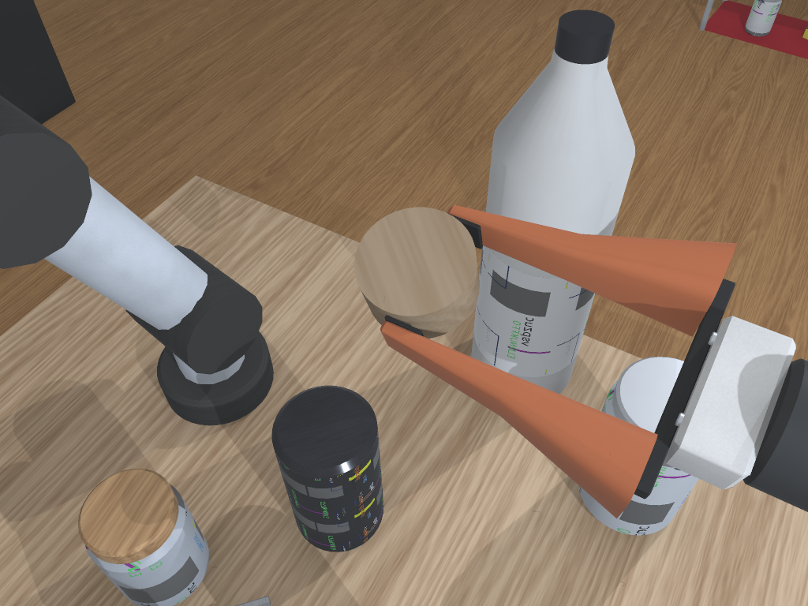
1. distance camera the surface at 472,160
[centimeters] Just the number.
176.7
2. distance camera the surface at 447,125
[centimeters] Just the number.
186.8
3. distance camera the can seen at 331,466
[centimeters] Just the number.
41.7
4. distance camera the jar seen at 144,537
[centimeters] Just the number.
41.8
